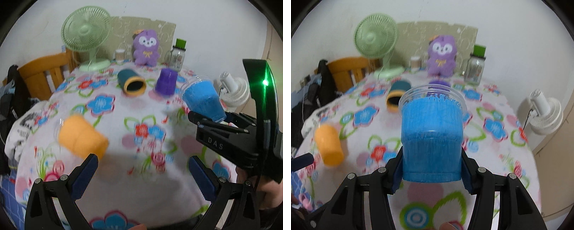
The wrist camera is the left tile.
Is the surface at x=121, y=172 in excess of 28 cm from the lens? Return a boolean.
false
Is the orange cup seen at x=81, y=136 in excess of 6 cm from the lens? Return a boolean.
true
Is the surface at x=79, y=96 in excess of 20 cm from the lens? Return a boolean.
true
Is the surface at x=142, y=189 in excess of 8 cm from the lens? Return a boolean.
true
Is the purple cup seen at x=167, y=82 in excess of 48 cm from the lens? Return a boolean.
false
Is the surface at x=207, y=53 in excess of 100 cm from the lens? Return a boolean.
false
